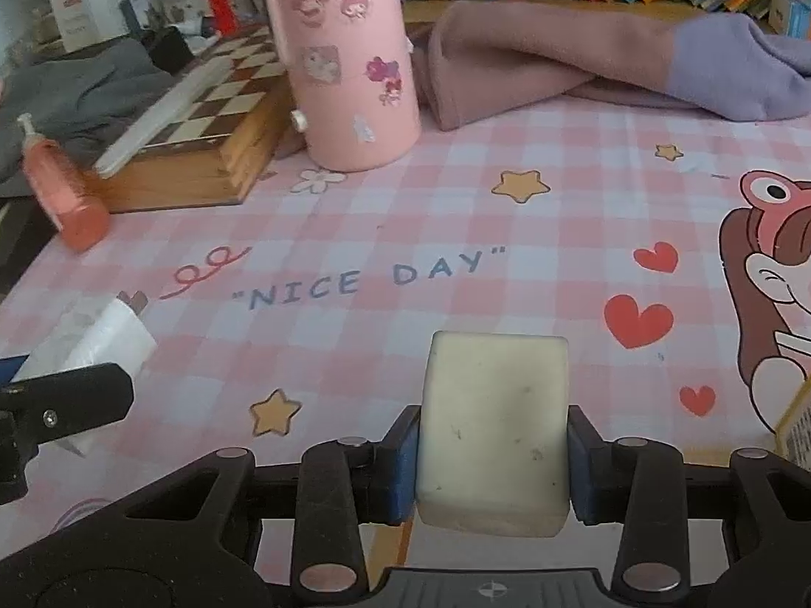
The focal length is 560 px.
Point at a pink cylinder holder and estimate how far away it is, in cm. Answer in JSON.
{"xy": [342, 45], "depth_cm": 29.5}
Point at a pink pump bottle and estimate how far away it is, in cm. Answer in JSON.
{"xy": [60, 190], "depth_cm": 30.8}
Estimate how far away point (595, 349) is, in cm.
24.4
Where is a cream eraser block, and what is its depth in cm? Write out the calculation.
Location: (494, 430)
Edge pixels: (490, 535), (499, 333)
Size in pixels = √((499 - 490)² + (535 - 333)²) = 202 px
Physical size ≈ 4.7 cm
Depth = focal length · physical size / size in pixels = 560 · 4.7 / 202 = 13.0 cm
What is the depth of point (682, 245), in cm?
28.7
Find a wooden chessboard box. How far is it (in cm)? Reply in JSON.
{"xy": [205, 120], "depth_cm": 34.7}
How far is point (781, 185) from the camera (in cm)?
32.2
